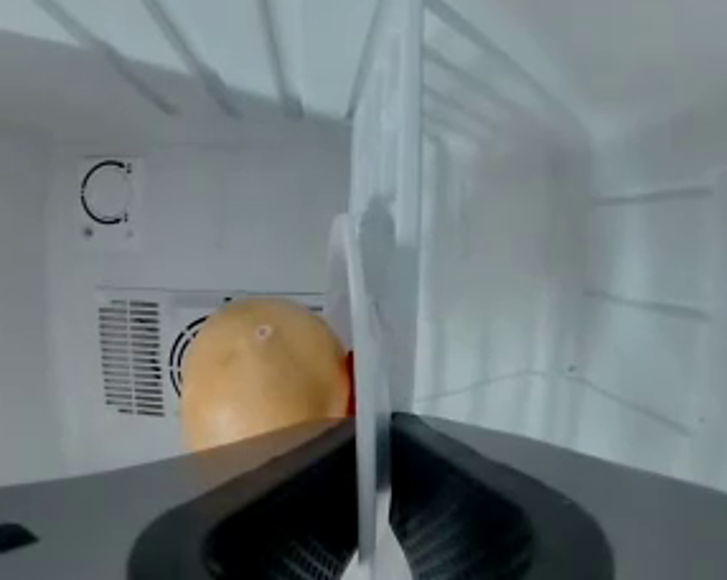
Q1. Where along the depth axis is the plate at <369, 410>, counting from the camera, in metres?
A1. 0.10

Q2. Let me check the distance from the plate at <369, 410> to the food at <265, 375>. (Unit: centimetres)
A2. 3

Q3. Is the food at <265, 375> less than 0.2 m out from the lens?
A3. yes

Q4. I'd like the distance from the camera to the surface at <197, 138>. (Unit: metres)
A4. 0.24

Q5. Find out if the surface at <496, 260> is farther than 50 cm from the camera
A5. no

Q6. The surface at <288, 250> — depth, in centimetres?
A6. 26

